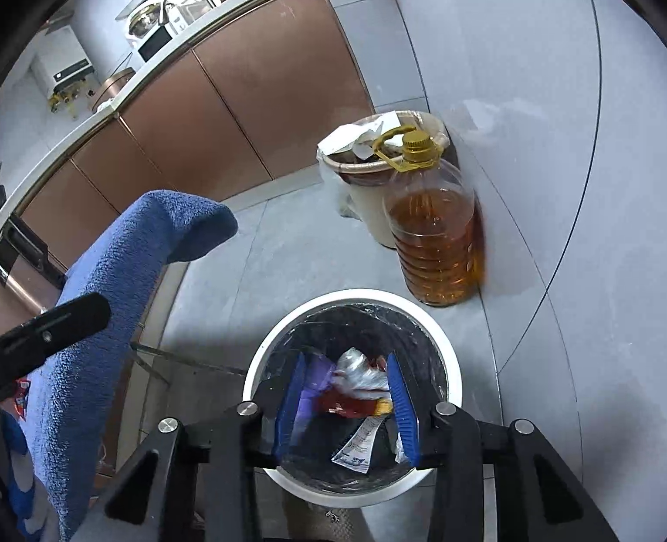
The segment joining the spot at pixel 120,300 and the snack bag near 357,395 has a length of 32.8 centimeters.
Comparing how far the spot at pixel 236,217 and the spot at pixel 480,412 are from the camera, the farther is the spot at pixel 236,217.
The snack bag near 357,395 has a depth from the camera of 34.6 centimeters.
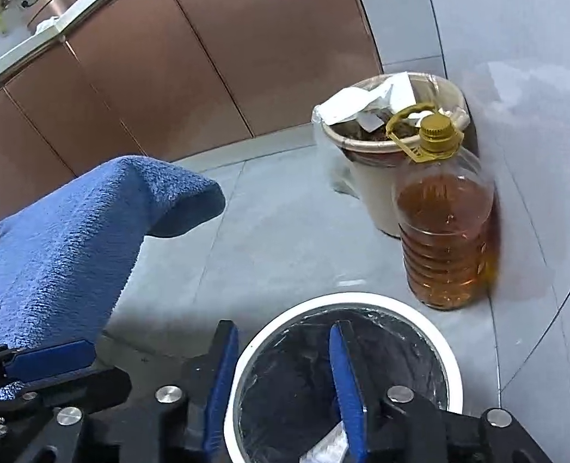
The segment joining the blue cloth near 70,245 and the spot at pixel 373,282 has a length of 56.0 centimeters.
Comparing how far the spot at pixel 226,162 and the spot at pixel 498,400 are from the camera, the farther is the spot at pixel 226,162.
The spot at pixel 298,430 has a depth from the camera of 39.1 centimeters.
